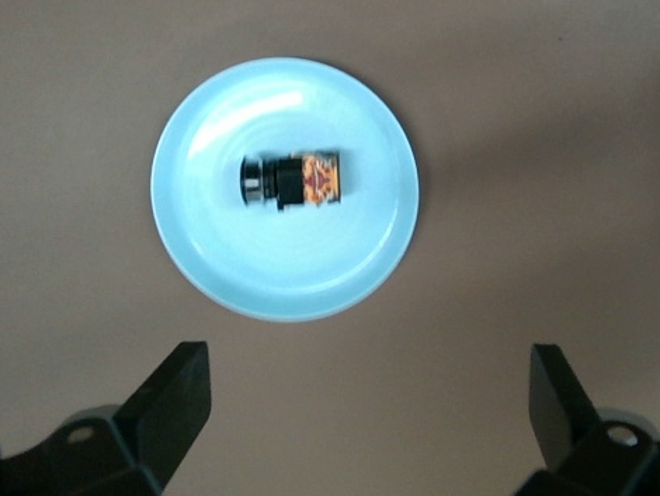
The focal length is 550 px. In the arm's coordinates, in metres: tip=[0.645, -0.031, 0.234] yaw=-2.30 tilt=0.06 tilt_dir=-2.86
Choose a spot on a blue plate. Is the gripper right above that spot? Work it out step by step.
Blue plate: at (302, 263)
Going straight down, the gripper lands at: (374, 215)
Gap right in the image ≈ -0.054 m
Gap up in the image ≈ -0.035 m
Image right, in the arm's axes = (cos(yaw), sin(yaw)) = (cos(-2.30), sin(-2.30)) = (-0.666, -0.746)
Image up, in the arm's axes = (-sin(yaw), cos(yaw)) = (0.746, -0.666)
Move = gap right × image right + gap up × image up = -0.054 × (-0.666, -0.746) + (-0.035) × (0.746, -0.666) = (0.010, 0.064) m
New position = tip + move = (0.645, -0.031) + (0.010, 0.064) = (0.655, 0.033) m
Length of the move = √(0.010² + 0.064²) = 0.065 m
Lined up (within 0.02 m)? 0.065 ≥ 0.02, so no
